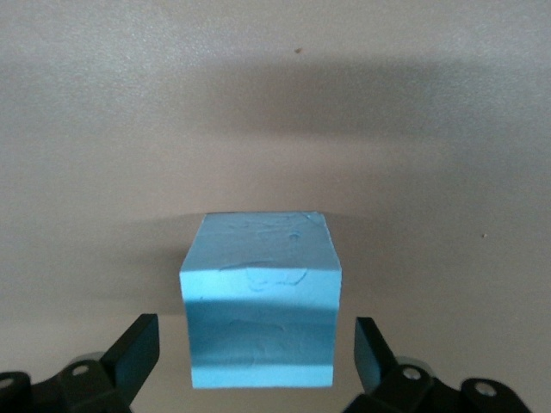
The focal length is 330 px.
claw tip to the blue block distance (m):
0.054
